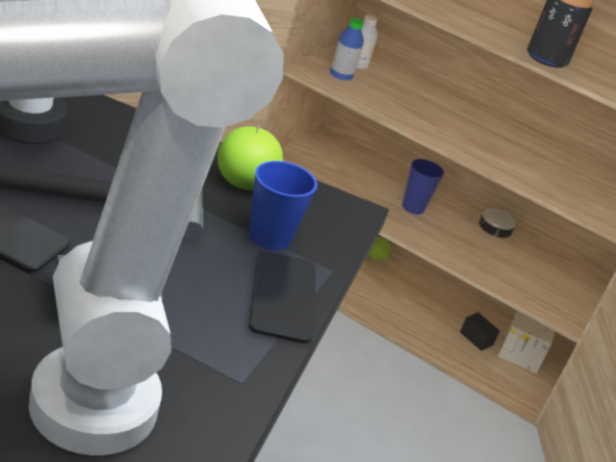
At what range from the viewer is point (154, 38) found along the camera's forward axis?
2.261ft

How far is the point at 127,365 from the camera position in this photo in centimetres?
84.0

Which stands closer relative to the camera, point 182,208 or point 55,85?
point 55,85

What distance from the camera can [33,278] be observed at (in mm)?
1056

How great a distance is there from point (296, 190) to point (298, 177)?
0.053 ft

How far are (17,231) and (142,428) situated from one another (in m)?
0.319

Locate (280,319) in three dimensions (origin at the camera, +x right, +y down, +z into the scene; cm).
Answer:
(-3.0, 9.6, 108.8)

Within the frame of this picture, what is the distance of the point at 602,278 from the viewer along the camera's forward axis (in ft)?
7.824

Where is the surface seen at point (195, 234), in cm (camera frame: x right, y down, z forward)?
(-13.1, 0.4, 117.4)

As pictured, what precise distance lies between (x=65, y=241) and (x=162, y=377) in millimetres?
219

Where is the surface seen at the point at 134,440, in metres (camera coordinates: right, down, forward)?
(-0.155, 0.187, 0.894)

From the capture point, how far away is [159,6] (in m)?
0.696

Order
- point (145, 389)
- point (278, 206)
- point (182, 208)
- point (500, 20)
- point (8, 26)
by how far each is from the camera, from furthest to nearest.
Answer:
point (500, 20), point (278, 206), point (145, 389), point (182, 208), point (8, 26)

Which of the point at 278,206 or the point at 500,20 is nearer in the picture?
the point at 278,206

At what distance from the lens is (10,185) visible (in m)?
1.162

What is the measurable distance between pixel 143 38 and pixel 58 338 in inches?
16.15

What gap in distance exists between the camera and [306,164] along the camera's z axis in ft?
8.135

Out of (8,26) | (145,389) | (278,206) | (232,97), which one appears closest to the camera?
(8,26)

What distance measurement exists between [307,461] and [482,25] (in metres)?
0.969

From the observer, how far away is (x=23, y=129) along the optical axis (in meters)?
1.243

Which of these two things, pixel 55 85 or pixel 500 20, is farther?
pixel 500 20

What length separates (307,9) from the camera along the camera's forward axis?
2244 millimetres

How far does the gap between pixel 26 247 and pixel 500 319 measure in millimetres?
1729
